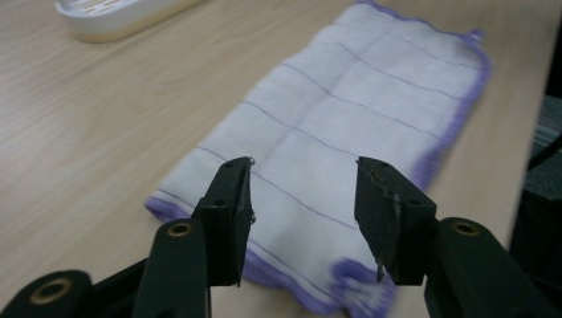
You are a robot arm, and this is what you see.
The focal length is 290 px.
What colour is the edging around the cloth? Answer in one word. Purple
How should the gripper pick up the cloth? Pinch a raised fold or a bunched edge of the cloth and lift it slowly so that it doesn't slip out.
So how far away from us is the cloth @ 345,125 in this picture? 0.206 metres
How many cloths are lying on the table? There is one cloth on the table.
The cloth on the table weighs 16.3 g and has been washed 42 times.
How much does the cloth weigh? The cloth weighs 16.3 g.
